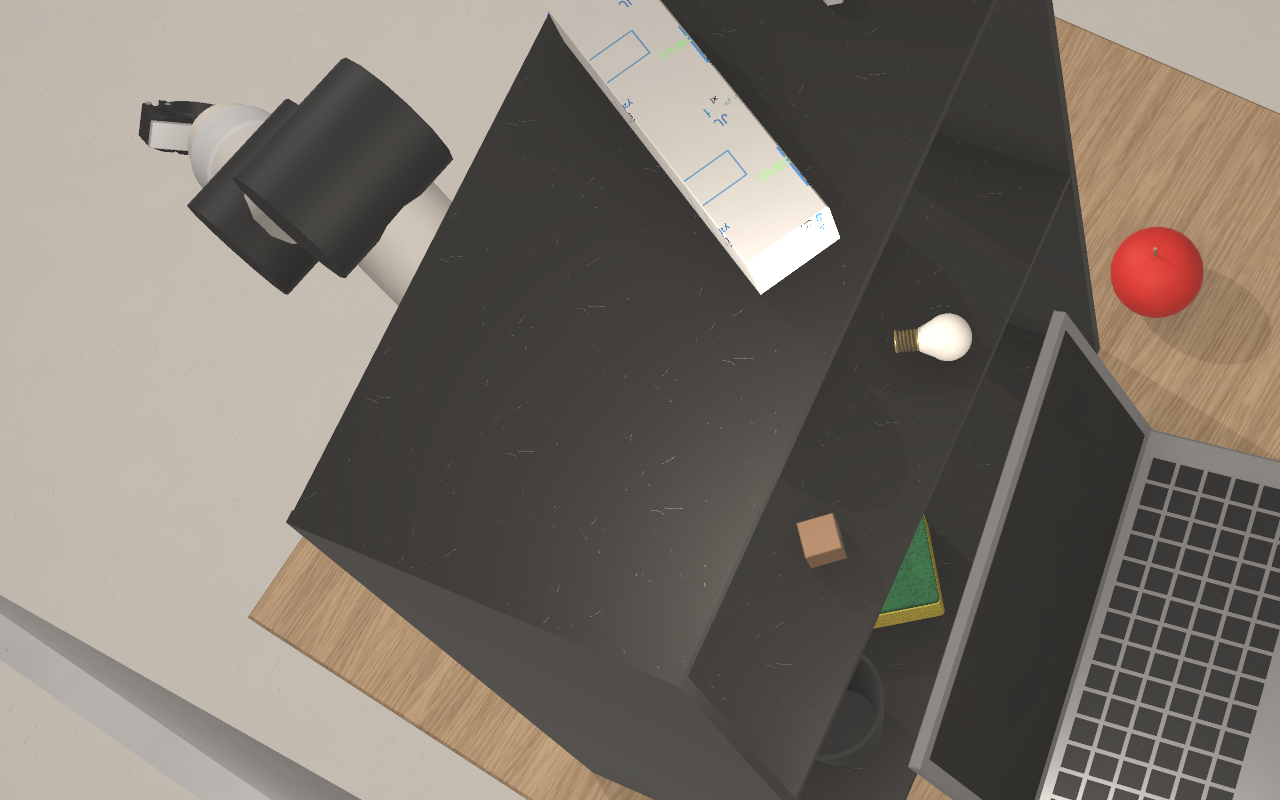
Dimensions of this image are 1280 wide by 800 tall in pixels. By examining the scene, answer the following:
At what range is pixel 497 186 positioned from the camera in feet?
3.648

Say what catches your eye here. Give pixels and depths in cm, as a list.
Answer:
- bulb (937,338): 130.6 cm
- block (821,540): 128.3 cm

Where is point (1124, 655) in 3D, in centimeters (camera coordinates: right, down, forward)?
(32.5, 17.1, 151.8)

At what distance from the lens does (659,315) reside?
3.497 feet

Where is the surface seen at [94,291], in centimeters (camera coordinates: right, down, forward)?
(-70.1, -13.9, 291.0)

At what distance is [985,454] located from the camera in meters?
1.598

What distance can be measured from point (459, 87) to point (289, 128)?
155.2 cm

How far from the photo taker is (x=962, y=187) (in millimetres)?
1365

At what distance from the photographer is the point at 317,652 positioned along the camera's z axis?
65.87 inches

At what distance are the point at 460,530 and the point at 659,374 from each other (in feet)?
0.385

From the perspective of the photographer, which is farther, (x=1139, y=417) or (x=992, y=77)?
(x=1139, y=417)

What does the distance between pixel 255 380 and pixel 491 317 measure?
1.766 meters

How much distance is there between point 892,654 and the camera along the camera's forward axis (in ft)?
5.127

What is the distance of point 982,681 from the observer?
1.399 m

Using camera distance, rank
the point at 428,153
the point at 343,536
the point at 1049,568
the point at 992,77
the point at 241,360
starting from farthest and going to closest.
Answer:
the point at 241,360
the point at 1049,568
the point at 428,153
the point at 992,77
the point at 343,536

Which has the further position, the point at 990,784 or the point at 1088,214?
the point at 1088,214

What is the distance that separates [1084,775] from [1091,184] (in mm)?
439

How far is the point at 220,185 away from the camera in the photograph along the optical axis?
151.9cm
